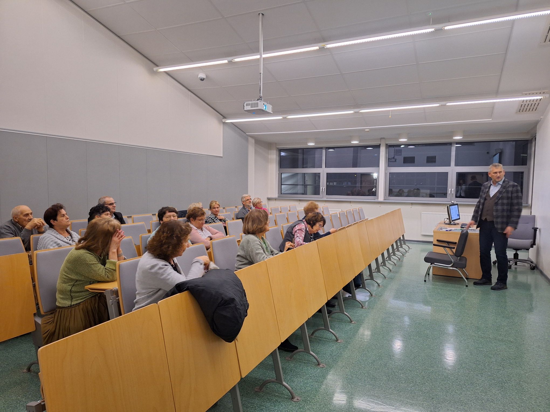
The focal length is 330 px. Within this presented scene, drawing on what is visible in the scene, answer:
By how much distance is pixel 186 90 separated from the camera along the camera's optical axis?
7.54 m

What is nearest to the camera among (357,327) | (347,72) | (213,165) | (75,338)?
(75,338)

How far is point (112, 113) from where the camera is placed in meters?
6.02

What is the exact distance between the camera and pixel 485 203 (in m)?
4.88

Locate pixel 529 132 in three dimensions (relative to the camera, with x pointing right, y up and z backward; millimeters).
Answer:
(6252, 1797, -8047)

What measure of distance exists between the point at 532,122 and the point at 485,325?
19.4 ft

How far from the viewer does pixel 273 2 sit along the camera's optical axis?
4527 millimetres

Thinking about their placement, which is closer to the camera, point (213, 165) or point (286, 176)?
point (213, 165)

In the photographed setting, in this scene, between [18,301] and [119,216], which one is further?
[119,216]

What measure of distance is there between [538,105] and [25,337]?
8593mm

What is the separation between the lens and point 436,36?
15.8 ft

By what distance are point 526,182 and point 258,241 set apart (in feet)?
28.1

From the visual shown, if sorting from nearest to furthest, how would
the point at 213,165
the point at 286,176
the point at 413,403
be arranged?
the point at 413,403
the point at 213,165
the point at 286,176

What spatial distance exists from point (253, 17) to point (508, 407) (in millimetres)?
5308

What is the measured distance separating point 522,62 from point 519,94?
1.23 meters

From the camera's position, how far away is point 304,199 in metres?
10.8

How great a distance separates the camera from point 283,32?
5172 mm

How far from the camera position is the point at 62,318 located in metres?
2.17

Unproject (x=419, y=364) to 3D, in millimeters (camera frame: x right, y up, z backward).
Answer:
(1179, -1291, -2666)

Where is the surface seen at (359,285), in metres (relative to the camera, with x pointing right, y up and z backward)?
(1.18, -1.11, -4.59)

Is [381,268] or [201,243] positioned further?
[381,268]

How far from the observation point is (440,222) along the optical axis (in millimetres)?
7867

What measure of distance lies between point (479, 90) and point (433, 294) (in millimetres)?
4106
